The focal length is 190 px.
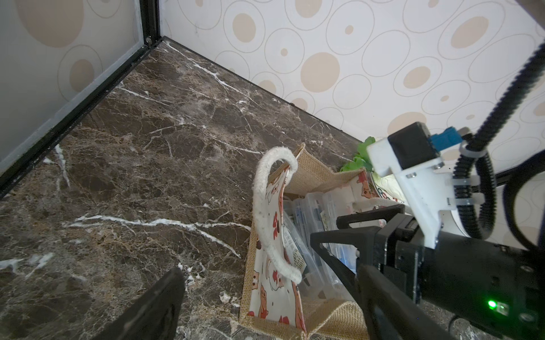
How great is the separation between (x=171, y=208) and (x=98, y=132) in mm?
169

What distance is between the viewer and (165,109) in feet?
1.257

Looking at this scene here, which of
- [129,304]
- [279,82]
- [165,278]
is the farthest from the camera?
[279,82]

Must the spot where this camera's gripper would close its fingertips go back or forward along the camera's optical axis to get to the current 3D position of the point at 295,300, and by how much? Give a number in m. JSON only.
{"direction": "forward", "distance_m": 0.092}

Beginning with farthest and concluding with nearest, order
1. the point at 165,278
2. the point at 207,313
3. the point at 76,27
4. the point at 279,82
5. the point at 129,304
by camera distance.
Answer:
1. the point at 279,82
2. the point at 76,27
3. the point at 207,313
4. the point at 129,304
5. the point at 165,278

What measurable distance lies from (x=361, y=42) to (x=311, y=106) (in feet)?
0.651

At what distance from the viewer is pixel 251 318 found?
27.6 cm

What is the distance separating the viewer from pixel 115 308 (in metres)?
0.229

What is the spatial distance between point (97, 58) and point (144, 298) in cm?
49.9

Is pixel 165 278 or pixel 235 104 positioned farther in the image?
pixel 235 104

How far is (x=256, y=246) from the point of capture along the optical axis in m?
0.326

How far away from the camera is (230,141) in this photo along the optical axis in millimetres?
413

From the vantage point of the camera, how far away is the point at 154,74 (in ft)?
1.346

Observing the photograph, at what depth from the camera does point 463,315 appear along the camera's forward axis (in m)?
0.134

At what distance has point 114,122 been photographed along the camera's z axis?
0.329 meters

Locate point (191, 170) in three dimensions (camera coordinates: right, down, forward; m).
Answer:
(-0.142, 0.002, 0.347)

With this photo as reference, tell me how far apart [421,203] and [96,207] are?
0.383 m

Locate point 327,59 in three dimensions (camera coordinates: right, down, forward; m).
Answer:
(0.151, -0.271, 0.501)

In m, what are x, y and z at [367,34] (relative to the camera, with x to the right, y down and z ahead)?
(0.230, -0.299, 0.448)

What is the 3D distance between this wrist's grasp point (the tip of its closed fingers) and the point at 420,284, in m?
0.132

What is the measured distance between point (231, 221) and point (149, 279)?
133 mm

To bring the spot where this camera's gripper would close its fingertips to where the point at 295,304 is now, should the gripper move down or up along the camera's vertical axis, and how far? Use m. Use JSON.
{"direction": "down", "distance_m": 0.073}

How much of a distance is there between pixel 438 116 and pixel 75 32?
2.873 feet

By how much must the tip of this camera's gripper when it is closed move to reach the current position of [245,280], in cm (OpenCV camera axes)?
(-3.9, 11.4, 20.6)

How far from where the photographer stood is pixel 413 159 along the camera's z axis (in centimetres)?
15.8

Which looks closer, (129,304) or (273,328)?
(273,328)

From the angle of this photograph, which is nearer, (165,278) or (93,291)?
(165,278)
